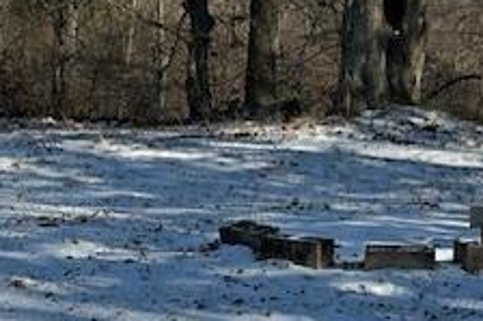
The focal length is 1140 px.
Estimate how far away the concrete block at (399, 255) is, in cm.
623.4
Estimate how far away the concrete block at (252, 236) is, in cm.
673.4
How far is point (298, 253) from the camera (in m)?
6.31
